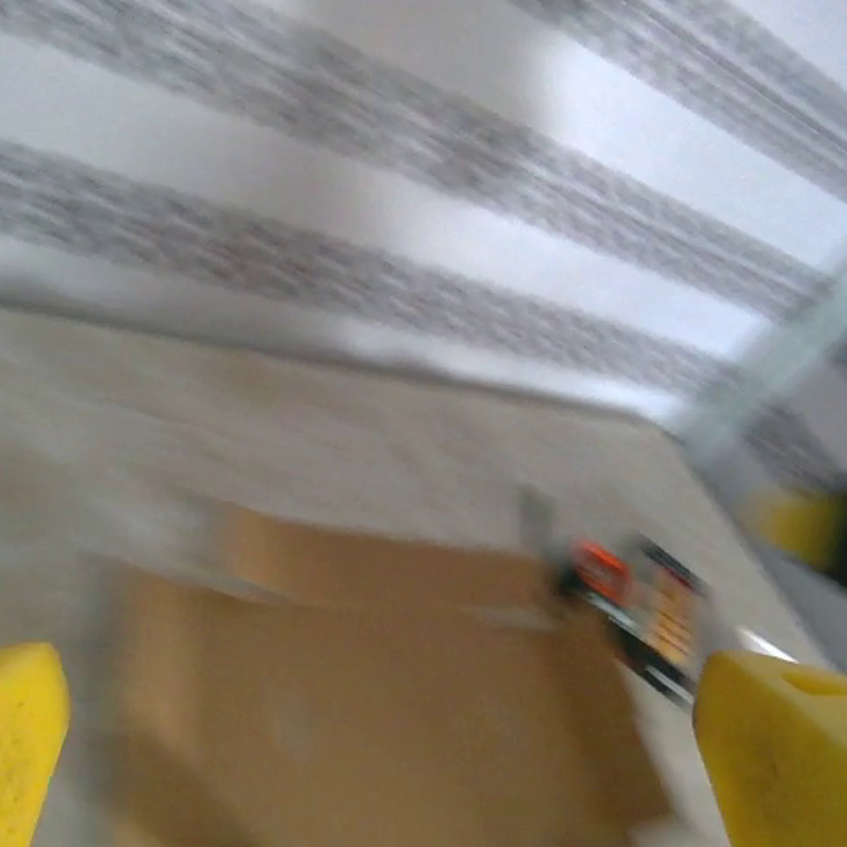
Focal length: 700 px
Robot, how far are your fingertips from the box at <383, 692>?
About 34.0 cm.
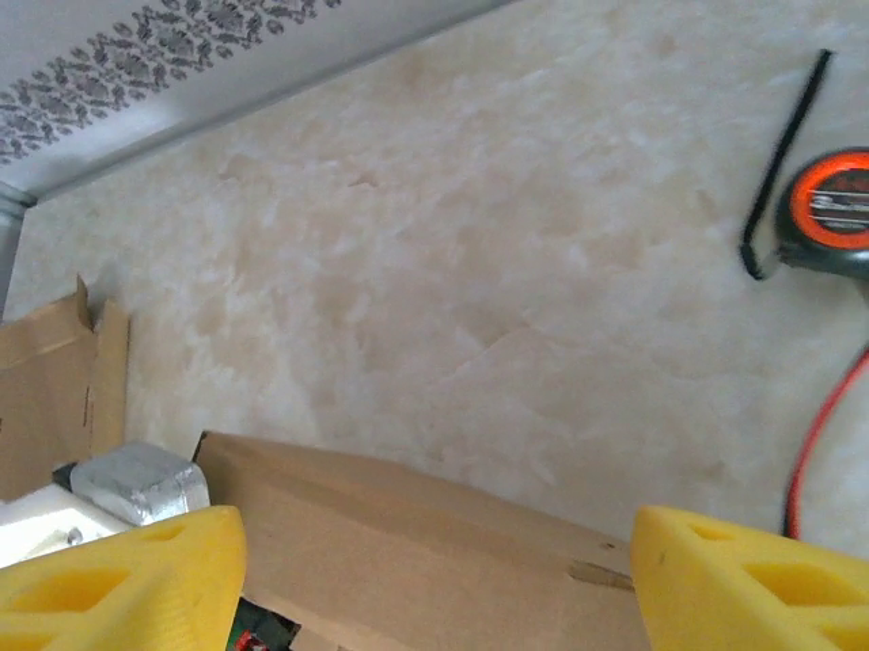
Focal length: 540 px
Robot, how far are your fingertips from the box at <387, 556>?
About 8.3 cm.
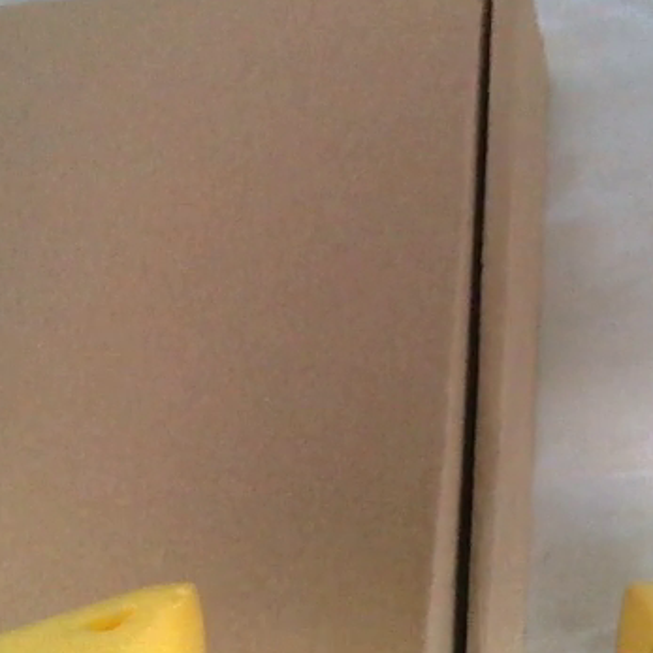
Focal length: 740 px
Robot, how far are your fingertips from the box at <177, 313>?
About 7.2 cm.
